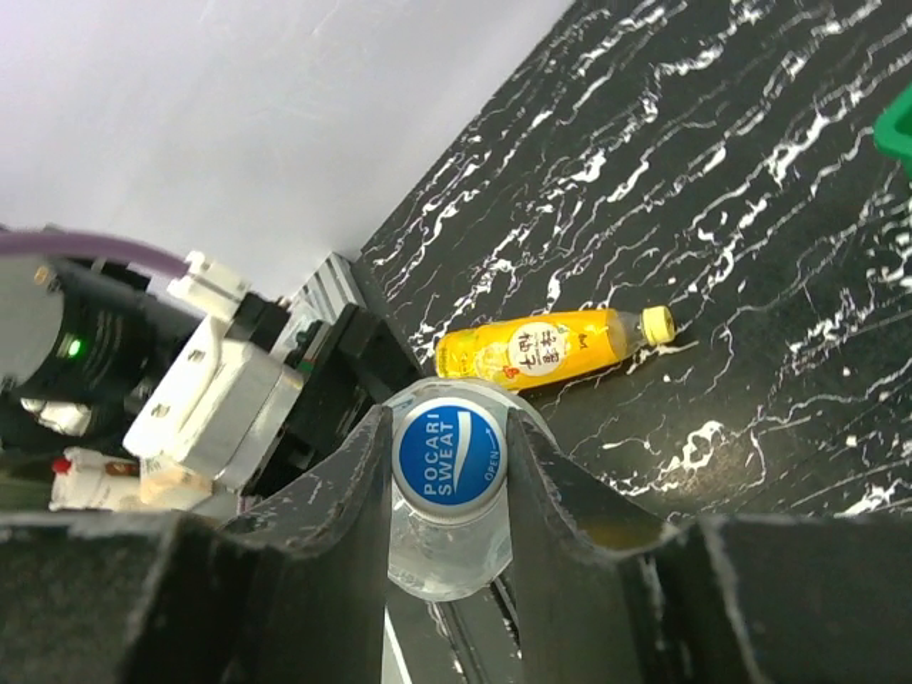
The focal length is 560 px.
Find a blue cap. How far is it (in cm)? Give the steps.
Position in the image: (448, 442)
Endpoints: (449, 398), (449, 519)
Size in the image = 519 - 398 = 121 px
Actual size ≈ 2.8 cm
Distance from the camera = focal length · actual size / size in the image = 560 · 2.8 / 121 = 13.0 cm
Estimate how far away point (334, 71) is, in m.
0.699
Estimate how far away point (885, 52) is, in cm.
44.4
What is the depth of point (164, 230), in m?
0.752
